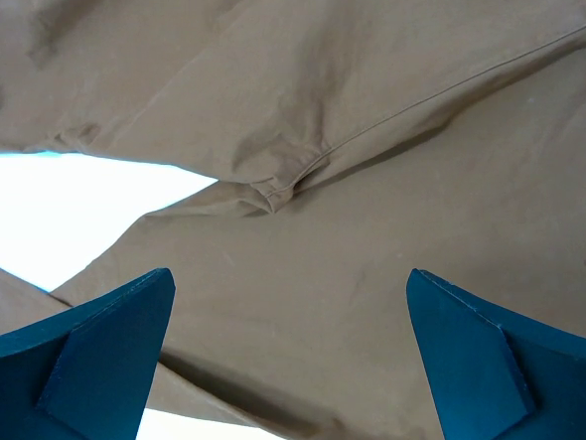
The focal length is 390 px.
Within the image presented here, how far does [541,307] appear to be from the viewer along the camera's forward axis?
9.36 inches

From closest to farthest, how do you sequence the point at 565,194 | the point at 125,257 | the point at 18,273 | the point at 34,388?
the point at 34,388
the point at 565,194
the point at 125,257
the point at 18,273

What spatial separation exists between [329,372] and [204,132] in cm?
20.5

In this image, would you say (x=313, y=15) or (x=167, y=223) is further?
(x=167, y=223)

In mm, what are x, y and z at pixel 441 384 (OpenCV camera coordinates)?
(44, 49, 115)

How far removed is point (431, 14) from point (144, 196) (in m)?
0.287

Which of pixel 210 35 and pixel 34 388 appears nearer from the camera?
pixel 34 388

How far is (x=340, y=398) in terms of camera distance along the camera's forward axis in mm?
296

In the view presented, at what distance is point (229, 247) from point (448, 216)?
0.176 metres

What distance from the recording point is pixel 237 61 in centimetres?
28.4

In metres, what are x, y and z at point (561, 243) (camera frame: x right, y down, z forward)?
(0.160, 0.014, 0.232)

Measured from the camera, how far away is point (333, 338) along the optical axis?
0.974 feet

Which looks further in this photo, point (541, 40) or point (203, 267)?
point (203, 267)

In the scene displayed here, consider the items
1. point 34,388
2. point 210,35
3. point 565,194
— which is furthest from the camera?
point 210,35

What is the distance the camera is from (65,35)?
42.1 centimetres

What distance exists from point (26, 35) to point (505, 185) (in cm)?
50.5

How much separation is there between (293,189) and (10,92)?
0.407m

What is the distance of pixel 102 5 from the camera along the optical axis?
1.299 feet

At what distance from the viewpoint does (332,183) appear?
294mm

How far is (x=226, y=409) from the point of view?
1.107 feet

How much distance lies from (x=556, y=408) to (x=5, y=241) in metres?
0.579

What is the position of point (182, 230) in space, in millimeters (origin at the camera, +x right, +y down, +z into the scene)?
(-102, 10, 358)

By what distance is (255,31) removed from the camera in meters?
0.282
